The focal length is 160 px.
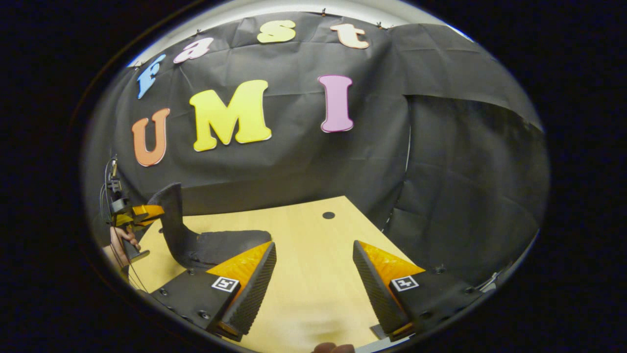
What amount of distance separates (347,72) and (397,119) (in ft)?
1.196

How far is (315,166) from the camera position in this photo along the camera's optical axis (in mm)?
677

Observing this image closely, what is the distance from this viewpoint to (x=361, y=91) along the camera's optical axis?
22.75 inches

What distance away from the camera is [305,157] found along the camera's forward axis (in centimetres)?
64.0

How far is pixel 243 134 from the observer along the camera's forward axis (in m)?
0.540

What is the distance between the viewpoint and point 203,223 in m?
0.574

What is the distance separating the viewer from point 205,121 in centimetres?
48.1

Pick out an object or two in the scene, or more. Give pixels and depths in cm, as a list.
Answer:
- dark jeans (220, 245): 39.4 cm
- wooden table (313, 274): 35.1 cm

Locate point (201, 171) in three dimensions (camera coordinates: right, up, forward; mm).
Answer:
(-485, 46, 550)

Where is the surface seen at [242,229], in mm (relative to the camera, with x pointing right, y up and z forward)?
(-286, -219, 555)

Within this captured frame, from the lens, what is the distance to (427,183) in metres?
0.680

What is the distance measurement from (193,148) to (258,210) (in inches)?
17.32

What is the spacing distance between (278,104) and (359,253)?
1.967ft

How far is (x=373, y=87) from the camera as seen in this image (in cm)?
58.5

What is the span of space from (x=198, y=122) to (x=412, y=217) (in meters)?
1.241

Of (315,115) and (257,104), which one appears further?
(315,115)

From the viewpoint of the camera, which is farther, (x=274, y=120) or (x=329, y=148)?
(x=329, y=148)

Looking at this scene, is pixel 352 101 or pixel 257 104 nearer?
pixel 257 104
